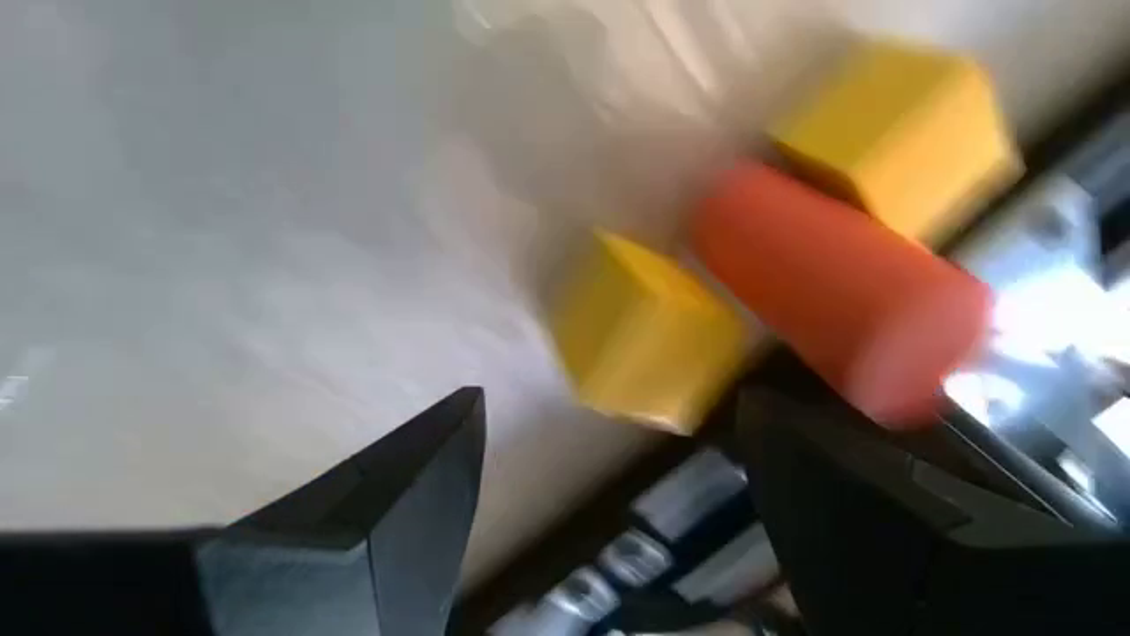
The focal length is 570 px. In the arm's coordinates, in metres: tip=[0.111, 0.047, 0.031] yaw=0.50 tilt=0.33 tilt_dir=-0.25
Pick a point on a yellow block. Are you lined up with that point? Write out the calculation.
Yellow block: pixel (645, 336)
Spot straight below the gripper: (576, 336)
Error right in the image ≈ 0.012 m
Error up in the image ≈ 0.005 m
Image right, in the arm's axes = (cos(yaw), sin(yaw)) = (cos(0.50), sin(0.50)) = (0.878, 0.479)
Image up, in the arm's axes = (-sin(yaw), cos(yaw)) = (-0.479, 0.878)
Move = error right · image right + error up · image up = 0.012 · (0.878, 0.479) + 0.005 · (-0.479, 0.878) = (0.008, 0.010) m
New position = tip + move = (0.111, 0.047) + (0.008, 0.010) = (0.119, 0.057) m
Distance to move = √(0.008² + 0.010²) = 0.013 m
Lined up (within 0.02 m)? 0.013 < 0.02, so yes
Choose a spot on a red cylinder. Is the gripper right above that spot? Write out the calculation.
Red cylinder: pixel (839, 290)
Spot straight below the gripper: (576, 336)
Error right in the image ≈ 0.043 m
Error up in the image ≈ 0.021 m
Image right, in the arm's axes = (cos(yaw), sin(yaw)) = (cos(0.50), sin(0.50)) = (0.878, 0.479)
Image up, in the arm's axes = (-sin(yaw), cos(yaw)) = (-0.479, 0.878)
Move = error right · image right + error up · image up = 0.043 · (0.878, 0.479) + 0.021 · (-0.479, 0.878) = (0.028, 0.039) m
New position = tip + move = (0.111, 0.047) + (0.028, 0.039) = (0.139, 0.086) m
Distance to move = √(0.028² + 0.039²) = 0.048 m
Lined up (within 0.02 m)? 0.048 ≥ 0.02, so no
